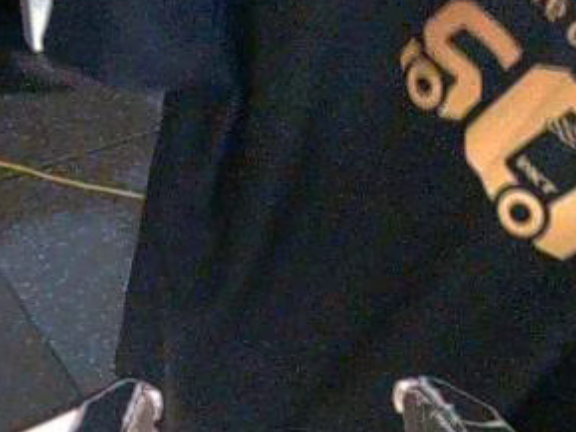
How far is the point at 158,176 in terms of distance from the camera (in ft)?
1.670

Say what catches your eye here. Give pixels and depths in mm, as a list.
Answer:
- black shirt (511, 92): 327 mm

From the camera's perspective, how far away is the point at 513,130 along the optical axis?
33.0 cm

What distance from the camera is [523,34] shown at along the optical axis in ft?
1.049

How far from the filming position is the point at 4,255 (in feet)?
3.831

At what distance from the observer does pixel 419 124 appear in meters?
0.363

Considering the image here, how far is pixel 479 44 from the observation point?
331 mm

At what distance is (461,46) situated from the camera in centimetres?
33.6

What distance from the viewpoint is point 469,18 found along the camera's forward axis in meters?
0.331
